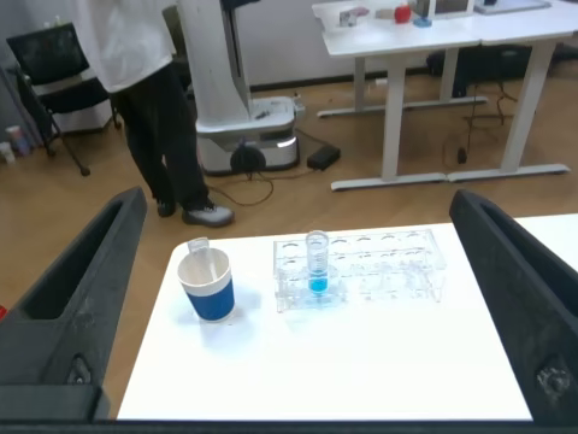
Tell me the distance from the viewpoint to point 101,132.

299.5 cm

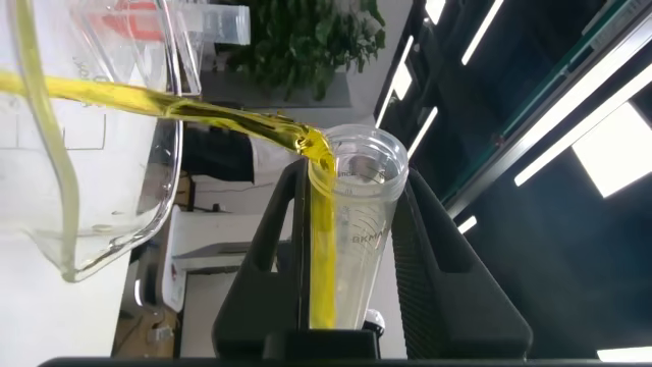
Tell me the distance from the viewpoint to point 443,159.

471.1 cm

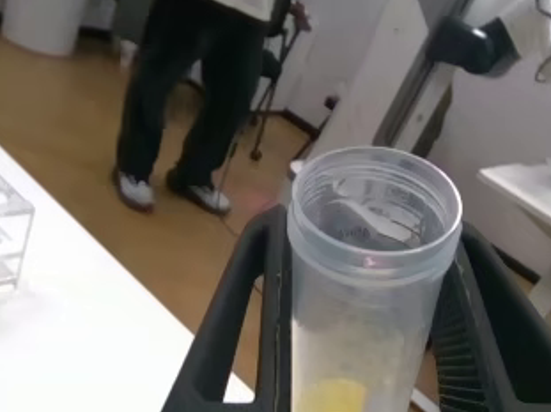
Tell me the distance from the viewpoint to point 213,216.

222.3 cm

